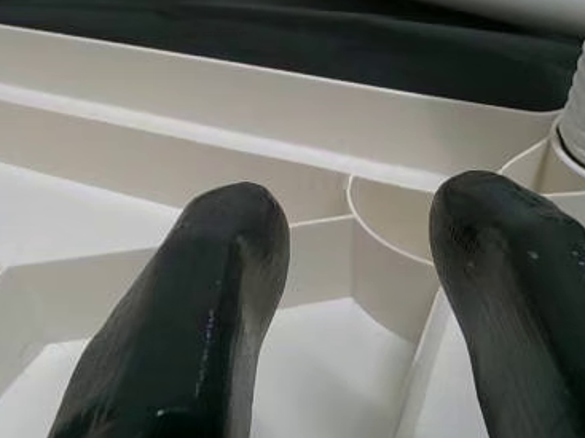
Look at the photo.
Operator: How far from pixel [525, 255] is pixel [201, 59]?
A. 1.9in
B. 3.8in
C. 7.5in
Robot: C
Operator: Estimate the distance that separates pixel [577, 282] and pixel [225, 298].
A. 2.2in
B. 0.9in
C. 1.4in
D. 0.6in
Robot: C
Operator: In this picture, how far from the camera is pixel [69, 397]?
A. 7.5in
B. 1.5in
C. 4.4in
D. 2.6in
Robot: D
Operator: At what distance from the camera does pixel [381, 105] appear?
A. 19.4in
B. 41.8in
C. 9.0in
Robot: C
